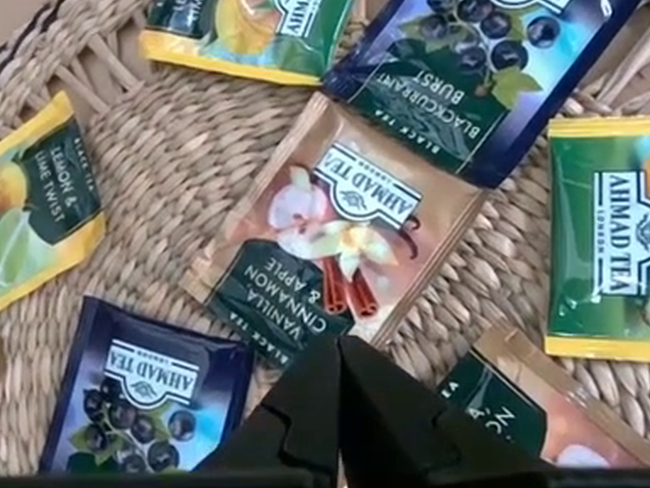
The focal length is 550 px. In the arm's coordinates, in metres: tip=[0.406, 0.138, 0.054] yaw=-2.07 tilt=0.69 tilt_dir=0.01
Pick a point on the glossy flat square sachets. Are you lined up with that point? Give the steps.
Glossy flat square sachets: at (358, 210)
Where the gripper would land if it went straight down: (389, 367)
Offset right in the picture ≈ -0.007 m
Offset up in the picture ≈ 0.045 m
Picture right, in the arm's axes = (cos(yaw), sin(yaw)) = (cos(-2.07), sin(-2.07)) = (-0.479, -0.878)
Picture up, in the arm's axes = (-sin(yaw), cos(yaw)) = (0.878, -0.479)
Move = offset right * picture right + offset up * picture up = -0.007 * (-0.479, -0.878) + 0.045 * (0.878, -0.479) = (0.043, -0.015) m
Goal = tip + move = (0.406, 0.138) + (0.043, -0.015) = (0.449, 0.123) m
Distance to move = sqrt(0.043^2 + (-0.015)^2) = 0.046 m
Lined up (within 0.02 m)? 0.046 >= 0.02, so no
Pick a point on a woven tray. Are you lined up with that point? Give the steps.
Woven tray: at (163, 194)
Where the gripper would land if it went straight down: (389, 367)
Offset right in the picture ≈ -0.074 m
Offset up in the picture ≈ 0.059 m
Picture right, in the arm's axes = (cos(yaw), sin(yaw)) = (cos(-2.07), sin(-2.07)) = (-0.479, -0.878)
Picture up, in the arm's axes = (-sin(yaw), cos(yaw)) = (0.878, -0.479)
Move = offset right * picture right + offset up * picture up = -0.074 * (-0.479, -0.878) + 0.059 * (0.878, -0.479) = (0.087, 0.037) m
Goal = tip + move = (0.406, 0.138) + (0.087, 0.037) = (0.493, 0.175) m
Distance to move = sqrt(0.087^2 + 0.037^2) = 0.095 m
Lined up (within 0.02 m)? 0.095 >= 0.02, so no
